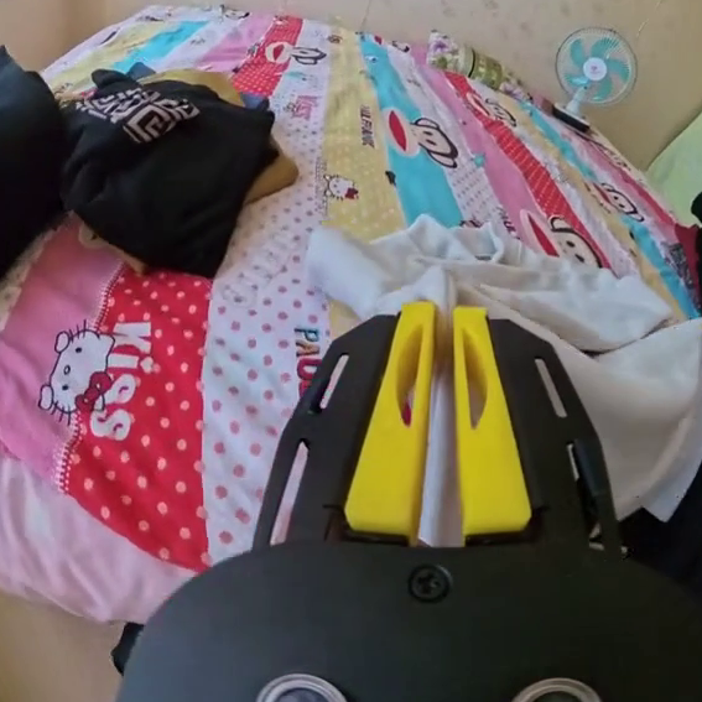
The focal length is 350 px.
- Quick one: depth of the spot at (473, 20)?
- The camera is 98 cm from the spot at (473, 20).
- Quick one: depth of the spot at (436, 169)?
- The camera is 57 cm from the spot at (436, 169).
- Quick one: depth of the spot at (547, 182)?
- The camera is 67 cm from the spot at (547, 182).
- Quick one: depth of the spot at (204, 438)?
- The camera is 27 cm from the spot at (204, 438).
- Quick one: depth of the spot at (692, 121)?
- The camera is 115 cm from the spot at (692, 121).
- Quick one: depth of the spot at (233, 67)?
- The camera is 65 cm from the spot at (233, 67).
